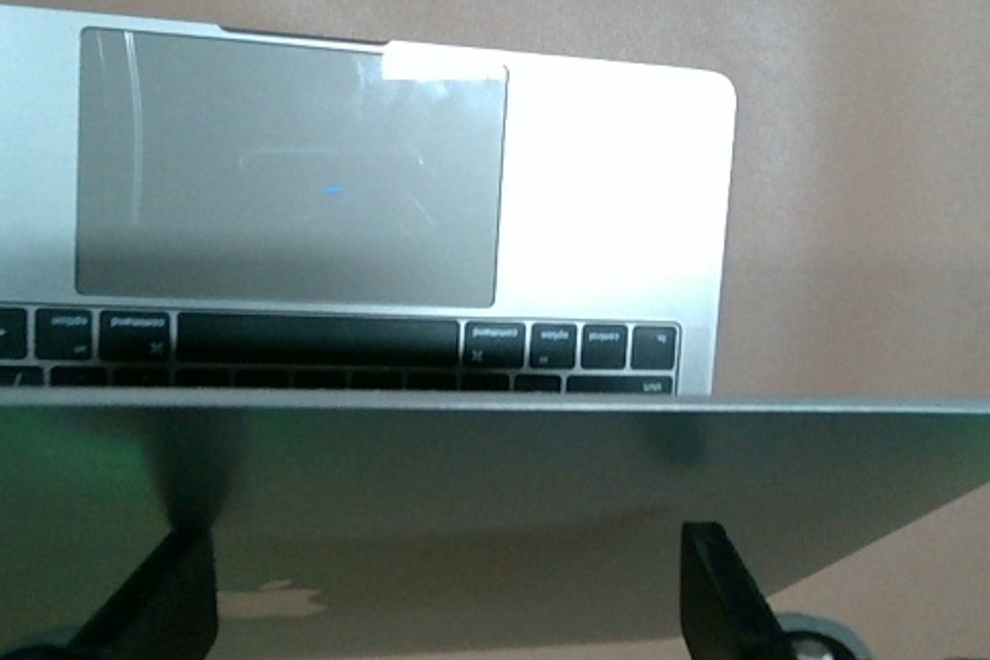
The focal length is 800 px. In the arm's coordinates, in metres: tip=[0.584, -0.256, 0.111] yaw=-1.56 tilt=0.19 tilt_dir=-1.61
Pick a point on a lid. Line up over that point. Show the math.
Lid: pixel (457, 513)
Where the gripper would land: (450, 539)
Offset right in the image ≈ 0.001 m
Offset up in the image ≈ 0.009 m
Image right, in the arm's axes = (cos(yaw), sin(yaw)) = (cos(-1.56), sin(-1.56)) = (0.011, -1.000)
Image up, in the arm's axes = (-sin(yaw), cos(yaw)) = (1.000, 0.011)
Move = offset right × image right + offset up × image up = 0.001 × (0.011, -1.000) + 0.009 × (1.000, 0.011) = (0.009, -0.001) m
New position = tip + move = (0.584, -0.256) + (0.009, -0.001) = (0.593, -0.257) m
Distance to move = √(0.009² + (-0.001)²) = 0.009 m
Lined up before moving (within 0.02 m)? 0.009 < 0.02, so yes
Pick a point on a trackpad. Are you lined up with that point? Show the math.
Trackpad: pixel (289, 164)
Where the gripper would land: (450, 539)
Offset right in the image ≈ -0.037 m
Offset up in the image ≈ 0.079 m
Image right, in the arm's axes = (cos(yaw), sin(yaw)) = (cos(-1.56), sin(-1.56)) = (0.011, -1.000)
Image up, in the arm's axes = (-sin(yaw), cos(yaw)) = (1.000, 0.011)
Move = offset right × image right + offset up × image up = -0.037 × (0.011, -1.000) + 0.079 × (1.000, 0.011) = (0.079, 0.038) m
New position = tip + move = (0.584, -0.256) + (0.079, 0.038) = (0.663, -0.218) m
Distance to move = √(0.079² + 0.038²) = 0.088 m
Lined up (within 0.02 m)? 0.088 ≥ 0.02, so no
